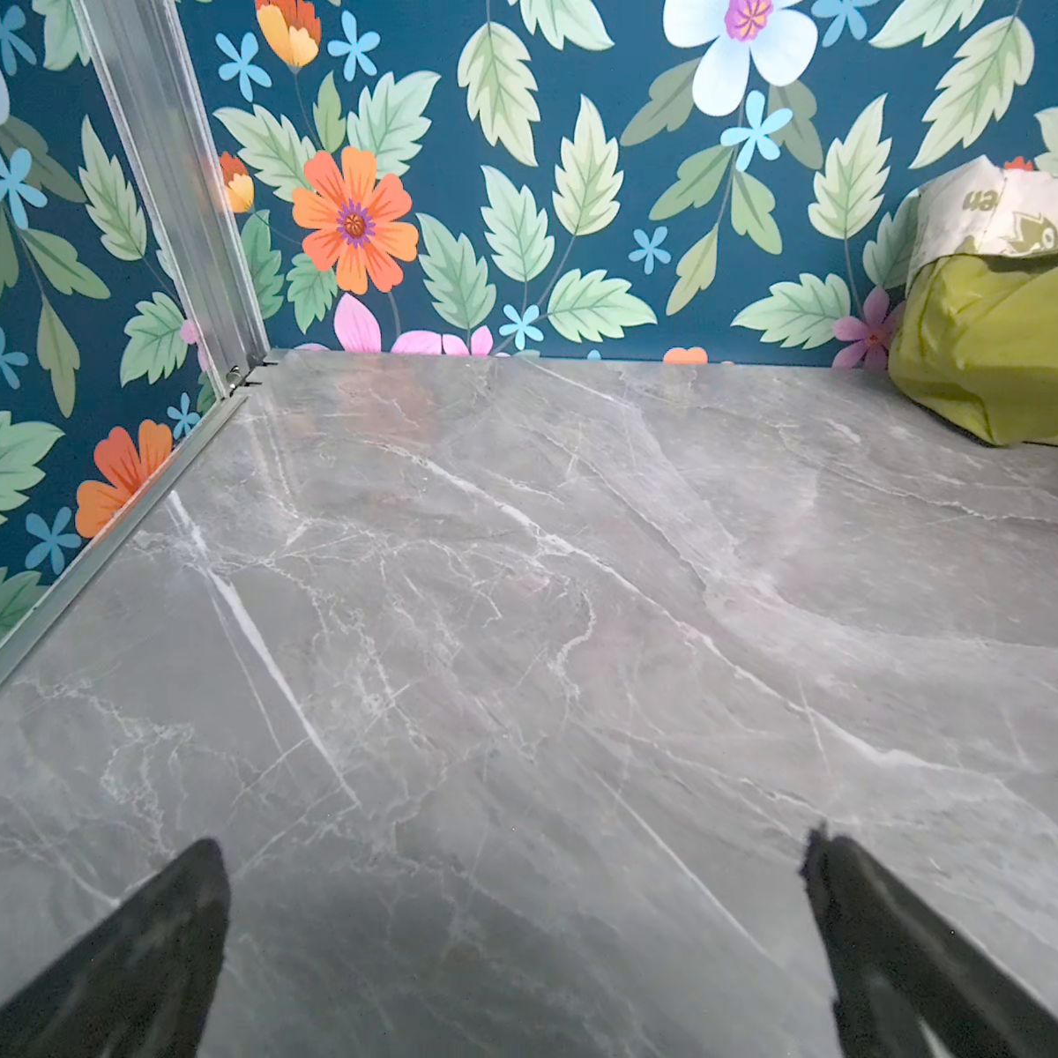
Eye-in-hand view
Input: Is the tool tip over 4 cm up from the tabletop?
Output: yes
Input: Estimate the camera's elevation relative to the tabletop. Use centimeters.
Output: 18.5
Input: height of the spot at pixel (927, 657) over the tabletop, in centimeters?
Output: 0.0
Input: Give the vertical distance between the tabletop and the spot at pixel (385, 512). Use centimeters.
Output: 0.0
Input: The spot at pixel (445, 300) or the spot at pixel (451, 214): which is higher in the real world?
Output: spot at pixel (451, 214)
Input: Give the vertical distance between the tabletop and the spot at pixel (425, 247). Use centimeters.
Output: 5.8
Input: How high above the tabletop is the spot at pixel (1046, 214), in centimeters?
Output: 10.0
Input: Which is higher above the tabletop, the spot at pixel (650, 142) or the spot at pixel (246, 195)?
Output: spot at pixel (650, 142)
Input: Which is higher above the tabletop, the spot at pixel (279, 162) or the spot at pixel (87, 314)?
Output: spot at pixel (279, 162)
